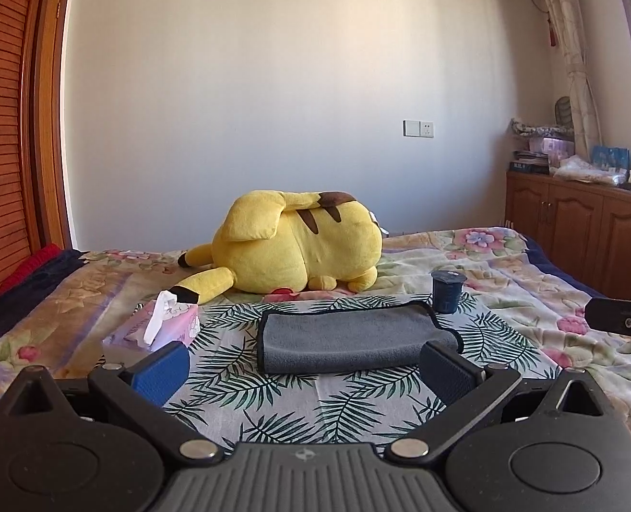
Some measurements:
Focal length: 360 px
Input: Give a pixel on the pink tissue box, and its distance along the optical axis in metres. (Use 'missing' if it's out of view.)
Output: (160, 330), 0.45 meters
Input: Is there a yellow plush toy in view?
Output: yep
Input: whether the dark blue cup near (447, 292) is farther from the viewer than the spot at pixel (504, 30)
(Use 'missing' if it's out of view.)
Output: nope
Input: how much deeper in the frame is the spot at pixel (444, 116) than the spot at pixel (279, 0)
Answer in metres.
Output: 0.26
Input: From the camera's point of view, which is nearer: the grey towel near (347, 337) or the spot at pixel (301, 70)? (Use 'missing' if it's out of view.)
Output: grey towel near (347, 337)
Input: Is the spot at pixel (168, 114) in excess of 0.8 meters from the lens?
Output: yep
